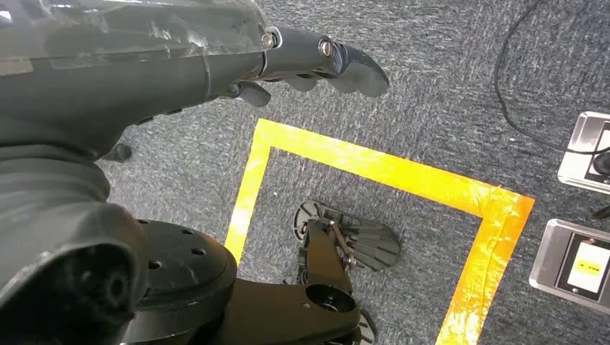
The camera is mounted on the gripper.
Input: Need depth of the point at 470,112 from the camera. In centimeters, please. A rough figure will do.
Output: The depth is 55cm.
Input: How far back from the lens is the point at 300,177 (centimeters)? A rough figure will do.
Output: 71cm or so.
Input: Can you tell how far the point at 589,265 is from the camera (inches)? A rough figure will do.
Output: Roughly 18in from the viewpoint.
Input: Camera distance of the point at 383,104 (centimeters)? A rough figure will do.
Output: 63cm from the camera.
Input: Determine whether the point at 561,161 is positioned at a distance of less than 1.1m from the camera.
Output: Yes.
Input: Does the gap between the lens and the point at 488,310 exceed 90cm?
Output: No.
